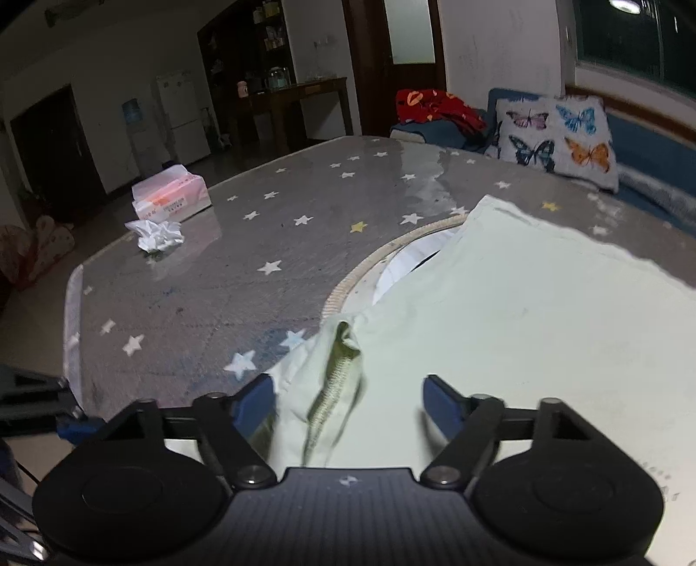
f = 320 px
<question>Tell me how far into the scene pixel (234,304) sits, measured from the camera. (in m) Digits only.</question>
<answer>0.284</answer>
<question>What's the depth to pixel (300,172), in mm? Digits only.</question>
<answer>542</answer>
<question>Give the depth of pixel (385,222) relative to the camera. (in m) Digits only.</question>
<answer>0.358</answer>
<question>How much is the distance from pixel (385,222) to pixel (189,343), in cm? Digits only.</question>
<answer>24.1</answer>
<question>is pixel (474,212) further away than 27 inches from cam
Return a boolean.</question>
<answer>false</answer>
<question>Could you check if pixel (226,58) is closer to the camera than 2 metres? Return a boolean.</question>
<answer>false</answer>
